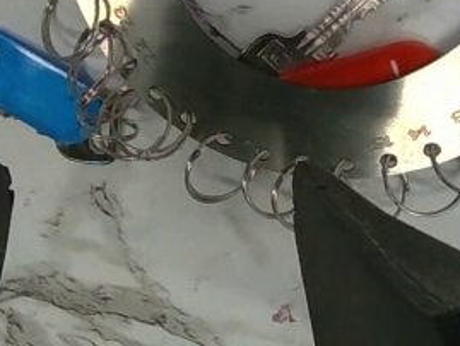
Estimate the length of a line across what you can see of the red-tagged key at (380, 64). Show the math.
True size ~ 3.5 cm
Edge pixels: (300, 85), (436, 51)
Apparent size = sqrt((436 - 300)**2 + (85 - 51)**2) = 140 px
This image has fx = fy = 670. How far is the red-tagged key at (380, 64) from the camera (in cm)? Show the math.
Distance = focal length * true size / apparent size = 670 * 3.5 / 140 = 16.8 cm
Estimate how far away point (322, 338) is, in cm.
12.2
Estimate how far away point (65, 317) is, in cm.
24.0
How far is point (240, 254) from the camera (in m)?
0.212
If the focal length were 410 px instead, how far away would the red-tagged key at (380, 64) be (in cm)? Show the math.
Distance = focal length * true size / apparent size = 410 * 3.5 / 140 = 10.2 cm
